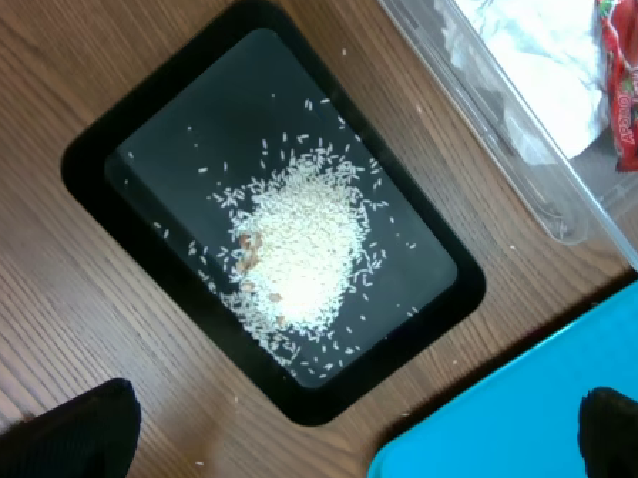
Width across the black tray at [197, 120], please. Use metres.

0.21 metres.

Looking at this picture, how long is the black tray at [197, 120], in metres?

0.30 metres.

